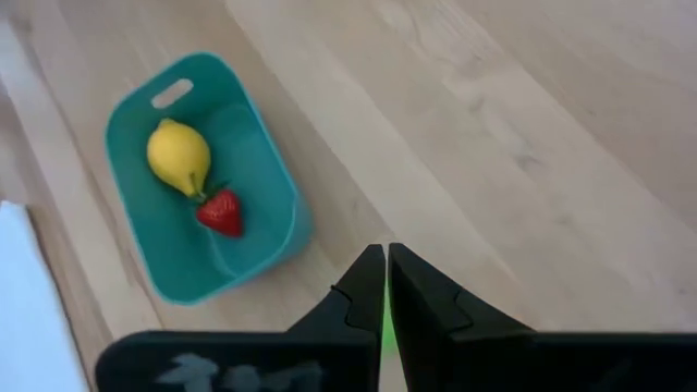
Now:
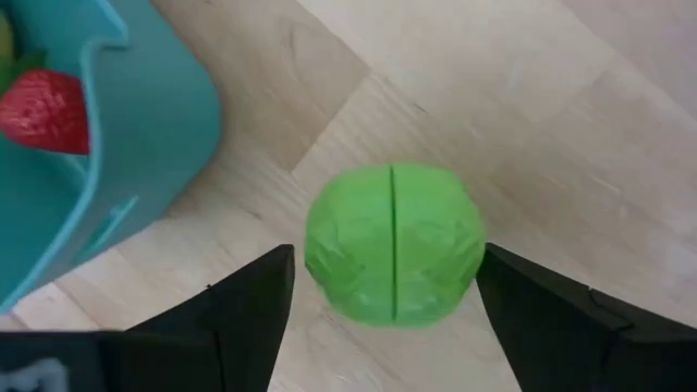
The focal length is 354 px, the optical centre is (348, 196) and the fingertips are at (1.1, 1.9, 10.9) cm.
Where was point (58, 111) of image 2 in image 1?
[231, 212]
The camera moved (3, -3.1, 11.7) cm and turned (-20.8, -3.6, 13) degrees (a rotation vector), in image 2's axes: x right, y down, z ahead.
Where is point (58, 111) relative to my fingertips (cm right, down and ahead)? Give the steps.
Same point in image 1: (231, 212)
Lens distortion: small
Corrected for the turn = (231, 212) rotated by (20.8, 3.6, -13) degrees = (243, 106)
Shift in x = 243 − 58 = 185 px
Pixels from centre = 243 − 348 = -105 px
Depth = (focal length × move right − pixels from centre × move ahead) ÷ shift = (354 × 3 − (-105) × 11.7) ÷ 185 = (1062 − (-1228.5)) ÷ 185 = 2290.5 ÷ 185 = 12.4 cm
Right of the camera = (x − centre x) × depth ÷ focal length = (58 − 348) × 12.4 ÷ 354 = -10.2 cm
Down from the camera = (y − centre y) × depth ÷ focal length = (111 − 196) × 12.4 ÷ 354 = -3.0 cm
Offset = (right, down, depth) − fingertips = (-10.2, -3.0, 12.4) − (1.1, 1.9, 10.9) = (-11.3, -4.9, 1.5) cm
Between the fingers? no
